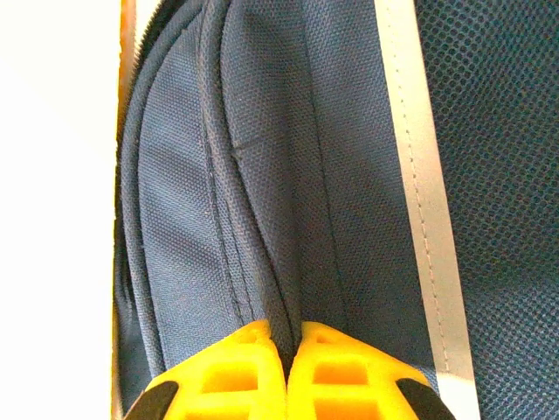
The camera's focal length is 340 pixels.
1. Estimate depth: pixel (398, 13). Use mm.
77 mm
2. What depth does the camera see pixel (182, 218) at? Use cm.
10.1 cm
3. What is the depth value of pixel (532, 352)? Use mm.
81 mm
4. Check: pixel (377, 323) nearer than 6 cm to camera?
no
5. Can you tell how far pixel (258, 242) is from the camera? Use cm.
7.7 cm
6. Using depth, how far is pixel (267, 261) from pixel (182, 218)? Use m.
0.036 m
